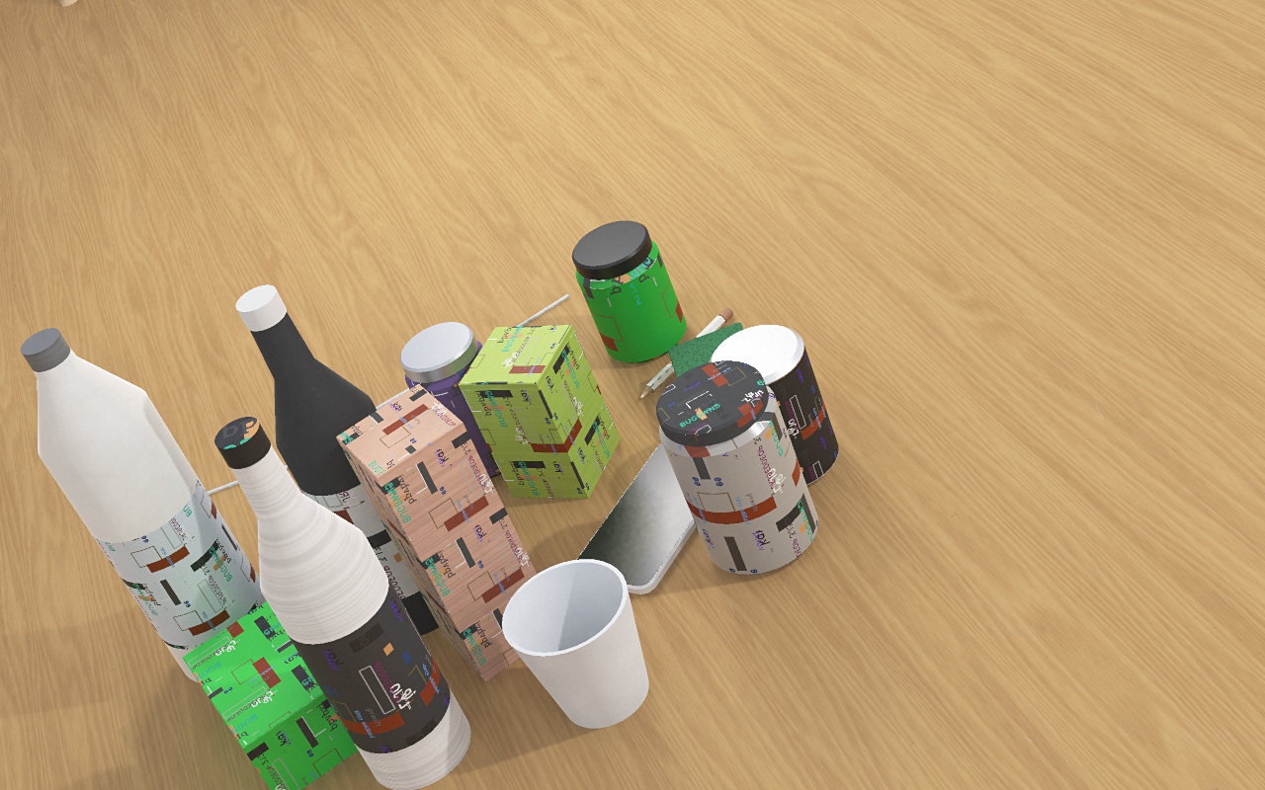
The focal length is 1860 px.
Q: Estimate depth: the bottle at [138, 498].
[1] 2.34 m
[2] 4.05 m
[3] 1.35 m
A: 3
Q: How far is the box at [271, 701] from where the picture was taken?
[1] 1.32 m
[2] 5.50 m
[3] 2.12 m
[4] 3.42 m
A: 1
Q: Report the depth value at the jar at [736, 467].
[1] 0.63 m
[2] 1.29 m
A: 2
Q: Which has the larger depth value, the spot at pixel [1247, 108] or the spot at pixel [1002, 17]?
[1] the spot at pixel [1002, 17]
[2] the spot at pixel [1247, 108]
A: 1
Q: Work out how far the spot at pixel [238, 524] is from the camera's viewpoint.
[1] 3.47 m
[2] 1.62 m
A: 2
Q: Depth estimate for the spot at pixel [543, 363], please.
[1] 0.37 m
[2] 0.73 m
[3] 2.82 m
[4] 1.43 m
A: 4
